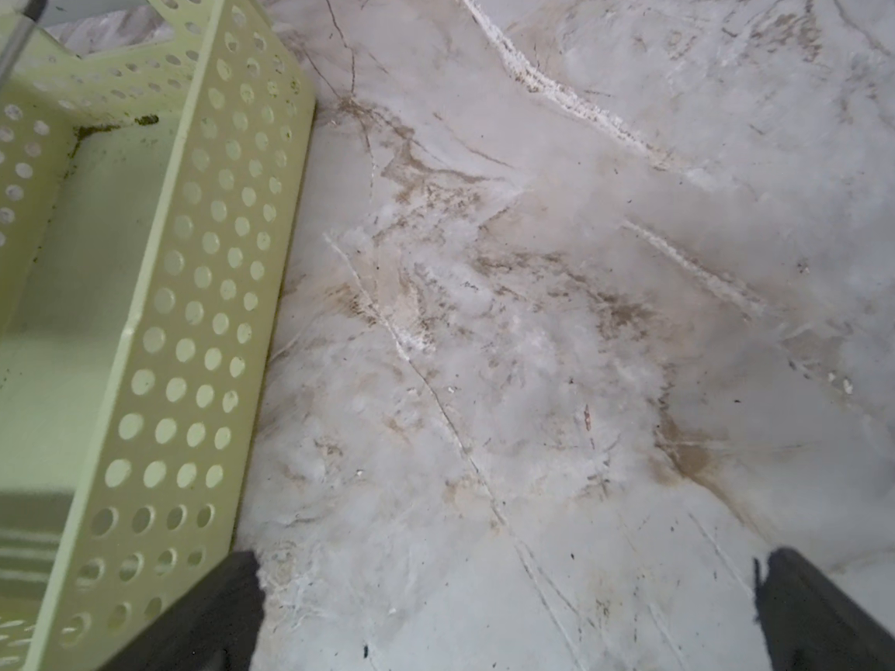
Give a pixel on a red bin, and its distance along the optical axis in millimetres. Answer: I can't see the red bin here.
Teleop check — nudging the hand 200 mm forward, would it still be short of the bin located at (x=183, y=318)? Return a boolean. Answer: false
